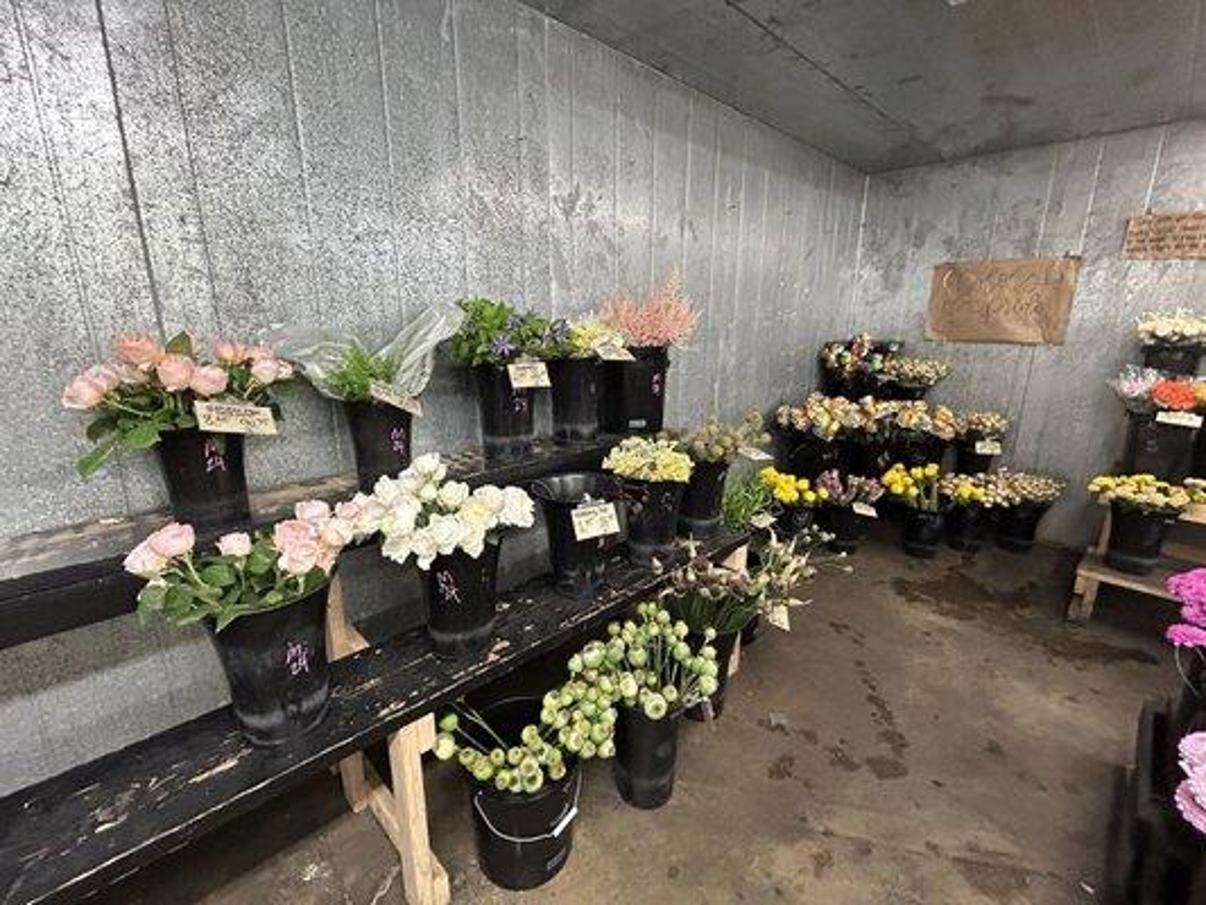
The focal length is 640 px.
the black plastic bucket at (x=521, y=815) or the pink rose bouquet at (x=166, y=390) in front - the pink rose bouquet
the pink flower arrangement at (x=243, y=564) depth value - 1.08 meters
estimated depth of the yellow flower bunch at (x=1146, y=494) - 2.38 meters
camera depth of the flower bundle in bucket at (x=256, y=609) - 1.06 meters
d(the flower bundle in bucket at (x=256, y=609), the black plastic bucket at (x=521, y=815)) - 0.71 meters
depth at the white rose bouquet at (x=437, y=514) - 1.28 meters
